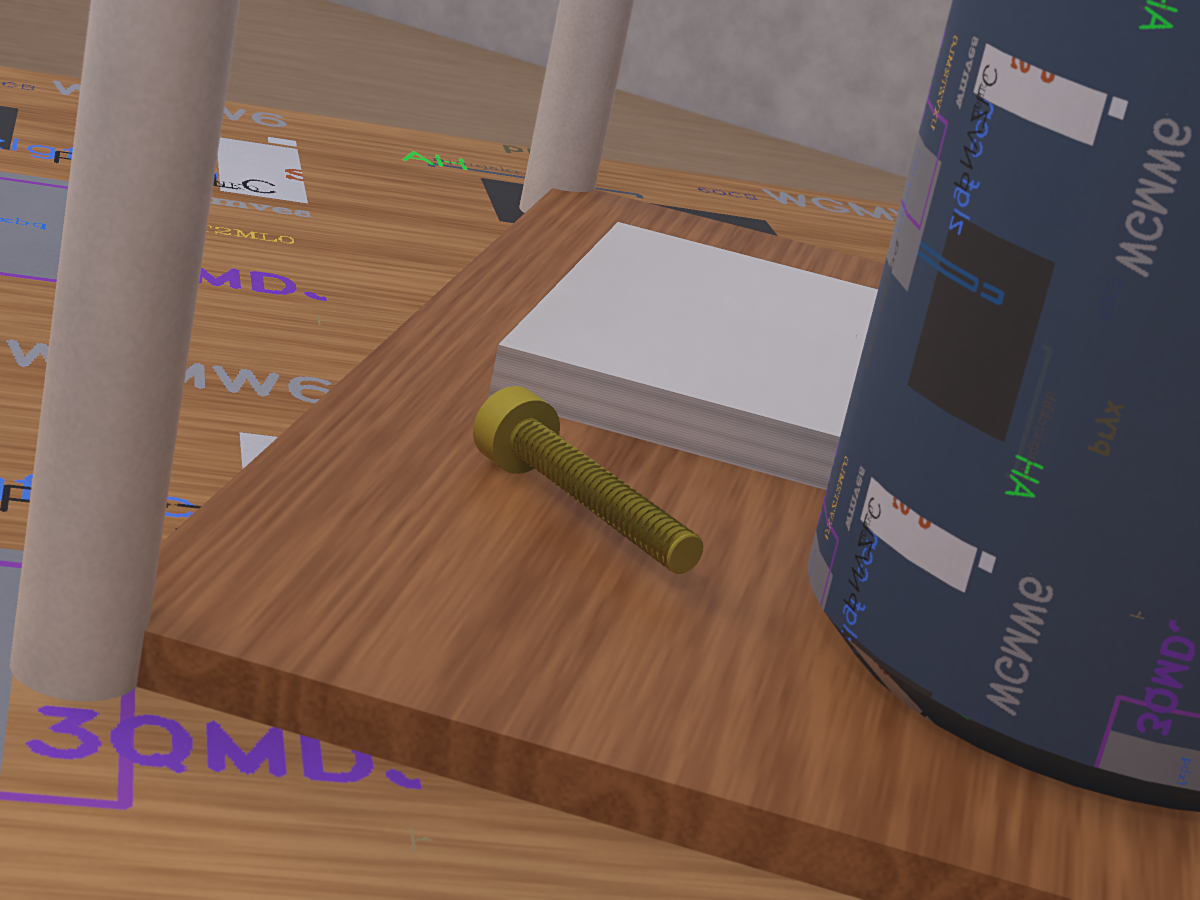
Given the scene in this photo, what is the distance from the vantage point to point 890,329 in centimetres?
28.0

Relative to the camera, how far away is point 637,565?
0.308 metres

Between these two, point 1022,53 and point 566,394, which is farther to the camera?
point 566,394

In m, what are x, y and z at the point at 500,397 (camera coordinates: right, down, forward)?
(-0.014, -0.007, 0.326)

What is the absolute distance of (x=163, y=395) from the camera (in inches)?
9.82

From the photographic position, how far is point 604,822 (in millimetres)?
258

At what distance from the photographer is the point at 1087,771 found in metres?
0.268

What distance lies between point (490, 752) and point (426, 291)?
17.6 centimetres

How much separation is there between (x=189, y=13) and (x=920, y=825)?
0.118 metres

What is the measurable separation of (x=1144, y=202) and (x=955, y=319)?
2.9 cm

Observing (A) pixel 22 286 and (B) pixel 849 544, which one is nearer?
(B) pixel 849 544

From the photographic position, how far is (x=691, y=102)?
3.644 metres

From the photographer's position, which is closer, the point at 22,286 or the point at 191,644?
the point at 191,644

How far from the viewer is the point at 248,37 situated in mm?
3504

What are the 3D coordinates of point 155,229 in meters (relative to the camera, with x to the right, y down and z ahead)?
(-0.046, -0.023, 0.240)

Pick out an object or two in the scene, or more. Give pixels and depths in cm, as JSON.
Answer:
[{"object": "bolt", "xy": [537, 445], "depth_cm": 32.2}]

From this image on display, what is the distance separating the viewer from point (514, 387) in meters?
0.329

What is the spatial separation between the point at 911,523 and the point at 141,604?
0.296ft
